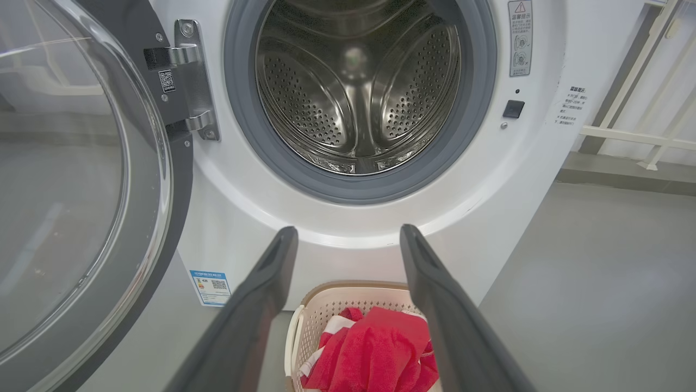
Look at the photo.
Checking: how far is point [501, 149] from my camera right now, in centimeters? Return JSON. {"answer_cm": 37.1}
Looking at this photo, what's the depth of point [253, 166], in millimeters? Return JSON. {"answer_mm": 394}
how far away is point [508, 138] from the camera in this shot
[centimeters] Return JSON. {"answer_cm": 36.2}
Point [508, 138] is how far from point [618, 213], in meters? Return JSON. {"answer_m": 1.128}
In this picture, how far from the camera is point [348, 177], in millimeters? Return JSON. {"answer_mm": 432}
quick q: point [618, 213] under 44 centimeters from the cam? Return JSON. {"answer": false}
